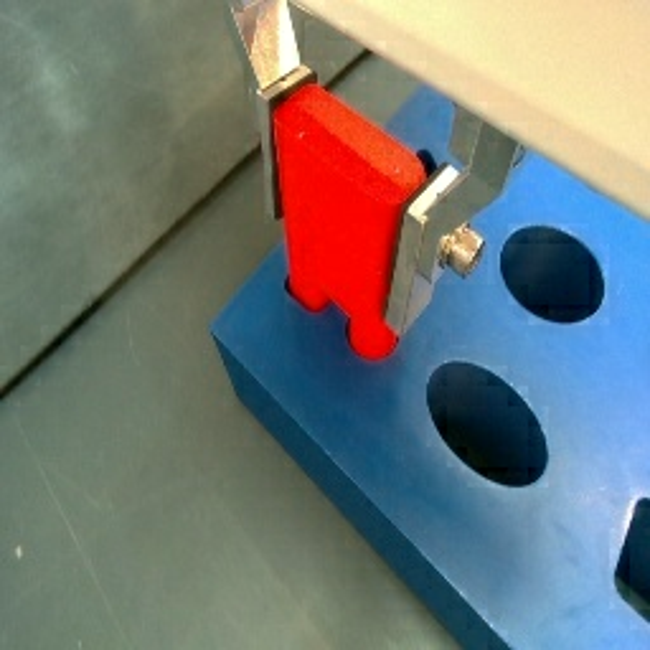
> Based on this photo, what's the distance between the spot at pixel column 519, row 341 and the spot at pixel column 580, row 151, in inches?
Approx. 4.2 inches.
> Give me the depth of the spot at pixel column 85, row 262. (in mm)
Approx. 246 millimetres.
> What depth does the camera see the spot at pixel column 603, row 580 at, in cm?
Approx. 12.4 centimetres.
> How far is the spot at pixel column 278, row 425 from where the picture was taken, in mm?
Approx. 182 millimetres.
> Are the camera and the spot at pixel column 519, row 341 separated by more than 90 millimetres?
Yes.
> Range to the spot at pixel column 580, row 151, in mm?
Approx. 63 millimetres.
